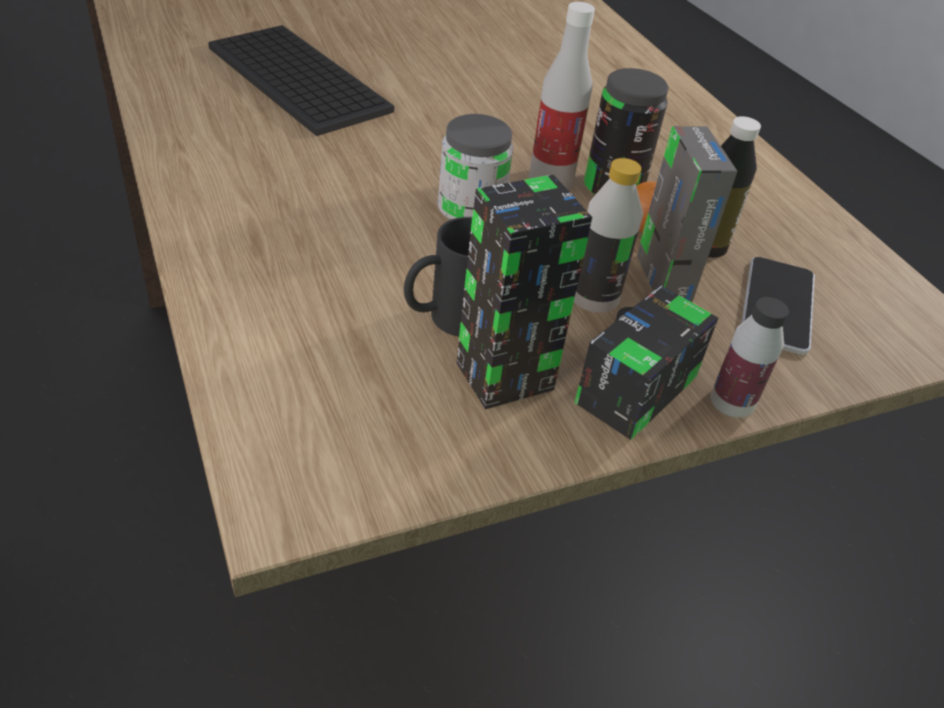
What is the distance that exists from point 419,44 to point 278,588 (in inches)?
41.79

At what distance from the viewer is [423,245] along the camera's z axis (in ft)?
3.419

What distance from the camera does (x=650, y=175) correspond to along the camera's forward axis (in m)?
1.203

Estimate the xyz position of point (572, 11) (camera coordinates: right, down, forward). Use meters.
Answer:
(0.114, -0.390, 1.007)

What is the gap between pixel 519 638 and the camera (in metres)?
1.725

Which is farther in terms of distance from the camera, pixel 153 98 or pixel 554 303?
pixel 153 98

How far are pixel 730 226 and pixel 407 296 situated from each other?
1.351 ft

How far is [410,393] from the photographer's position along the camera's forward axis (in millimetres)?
866

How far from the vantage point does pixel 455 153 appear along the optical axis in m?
1.018

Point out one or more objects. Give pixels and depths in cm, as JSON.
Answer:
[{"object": "box", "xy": [520, 287], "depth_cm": 76.3}]

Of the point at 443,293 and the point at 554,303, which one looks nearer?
the point at 554,303

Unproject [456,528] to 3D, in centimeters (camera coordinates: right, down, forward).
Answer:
(-1.4, 15.3, 77.9)

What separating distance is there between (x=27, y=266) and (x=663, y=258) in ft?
6.555

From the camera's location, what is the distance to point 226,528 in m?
0.735

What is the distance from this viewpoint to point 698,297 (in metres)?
1.018

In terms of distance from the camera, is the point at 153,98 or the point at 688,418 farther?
the point at 153,98

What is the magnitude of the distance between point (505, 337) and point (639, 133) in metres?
0.411

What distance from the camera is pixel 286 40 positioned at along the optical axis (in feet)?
4.468
